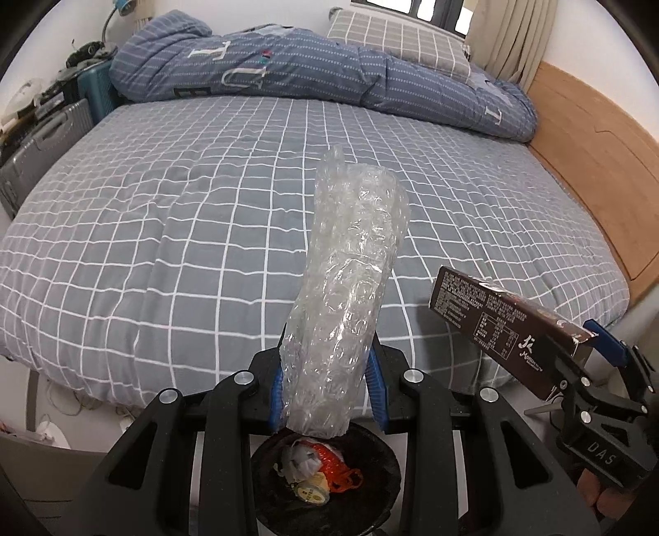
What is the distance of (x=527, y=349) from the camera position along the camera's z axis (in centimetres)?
12.1

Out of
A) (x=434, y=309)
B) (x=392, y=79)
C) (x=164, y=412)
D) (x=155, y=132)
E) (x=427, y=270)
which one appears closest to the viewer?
(x=164, y=412)

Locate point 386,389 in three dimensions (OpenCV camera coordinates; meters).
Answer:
(0.019, 0.037, 0.072)

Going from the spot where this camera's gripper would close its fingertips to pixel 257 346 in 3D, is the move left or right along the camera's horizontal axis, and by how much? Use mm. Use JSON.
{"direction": "left", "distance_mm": 64}

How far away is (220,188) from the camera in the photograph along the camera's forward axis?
343 millimetres

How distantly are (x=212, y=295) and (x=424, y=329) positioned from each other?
0.729ft

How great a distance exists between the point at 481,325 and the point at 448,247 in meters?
0.205

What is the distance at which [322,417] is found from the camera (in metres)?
0.085

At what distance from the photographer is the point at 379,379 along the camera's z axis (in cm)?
7.8

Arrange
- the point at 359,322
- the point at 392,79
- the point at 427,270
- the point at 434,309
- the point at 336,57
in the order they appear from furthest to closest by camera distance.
the point at 392,79
the point at 336,57
the point at 427,270
the point at 434,309
the point at 359,322

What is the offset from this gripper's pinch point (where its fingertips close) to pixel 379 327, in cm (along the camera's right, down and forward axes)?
(5.4, 2.2, 11.7)

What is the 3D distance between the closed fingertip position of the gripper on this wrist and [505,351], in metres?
0.127

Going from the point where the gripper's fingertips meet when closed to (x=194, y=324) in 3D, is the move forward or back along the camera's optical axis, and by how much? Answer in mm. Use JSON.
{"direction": "forward", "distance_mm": 85}

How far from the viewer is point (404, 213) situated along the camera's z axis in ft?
0.427

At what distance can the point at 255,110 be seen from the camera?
60.3 centimetres

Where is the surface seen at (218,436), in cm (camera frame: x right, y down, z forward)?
(-2.7, 4.2, 4.9)

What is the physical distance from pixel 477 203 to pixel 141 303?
1.934 feet

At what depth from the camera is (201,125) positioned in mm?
508

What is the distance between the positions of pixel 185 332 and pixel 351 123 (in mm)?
654

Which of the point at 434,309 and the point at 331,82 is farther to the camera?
the point at 331,82

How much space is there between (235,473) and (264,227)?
0.977ft

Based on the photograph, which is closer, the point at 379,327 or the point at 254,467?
the point at 379,327

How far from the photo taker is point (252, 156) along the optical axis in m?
0.417

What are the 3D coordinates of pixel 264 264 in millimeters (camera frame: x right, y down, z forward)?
(-70, -7, 279)

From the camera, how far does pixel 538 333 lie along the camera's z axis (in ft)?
0.378

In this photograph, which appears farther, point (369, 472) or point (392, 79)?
point (392, 79)

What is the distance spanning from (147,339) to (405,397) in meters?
0.242
